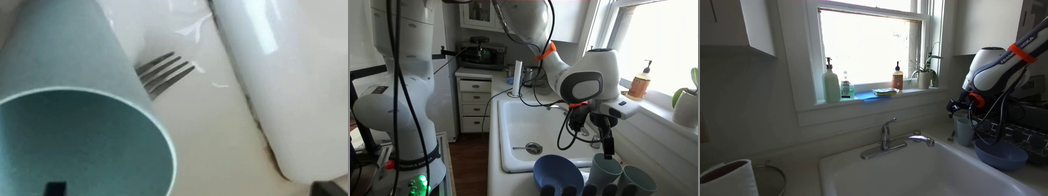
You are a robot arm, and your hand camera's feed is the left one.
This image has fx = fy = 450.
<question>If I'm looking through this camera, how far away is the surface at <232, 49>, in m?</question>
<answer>Somewhere near 0.301 m.</answer>
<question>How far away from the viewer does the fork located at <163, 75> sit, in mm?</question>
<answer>Depth: 300 mm.</answer>
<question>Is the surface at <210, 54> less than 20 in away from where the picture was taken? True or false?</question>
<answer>True.</answer>
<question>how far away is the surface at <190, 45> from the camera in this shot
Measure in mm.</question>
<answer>Estimated at 296 mm.</answer>
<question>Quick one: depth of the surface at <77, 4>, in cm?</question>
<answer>Around 23.1 cm.</answer>
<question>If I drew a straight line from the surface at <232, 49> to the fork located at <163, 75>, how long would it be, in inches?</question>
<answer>Straight line: 1.8 in.</answer>
